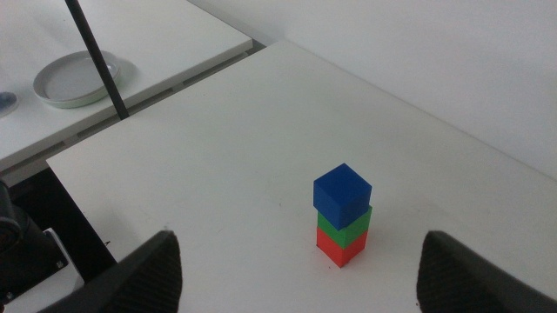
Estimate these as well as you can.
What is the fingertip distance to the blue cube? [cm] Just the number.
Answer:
35.0
